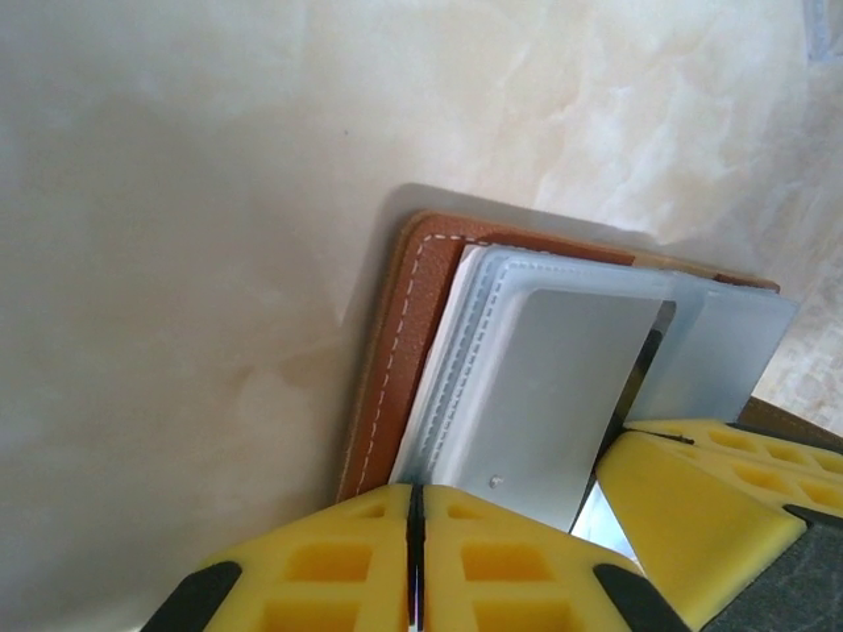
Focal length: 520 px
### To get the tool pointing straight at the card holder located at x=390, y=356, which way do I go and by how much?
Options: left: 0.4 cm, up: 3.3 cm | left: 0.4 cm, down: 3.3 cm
left: 0.4 cm, up: 3.3 cm

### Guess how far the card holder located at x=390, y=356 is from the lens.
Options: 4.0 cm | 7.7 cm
7.7 cm

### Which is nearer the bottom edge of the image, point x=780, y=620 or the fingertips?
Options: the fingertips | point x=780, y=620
point x=780, y=620

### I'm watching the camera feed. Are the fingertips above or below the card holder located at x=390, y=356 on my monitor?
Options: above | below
below

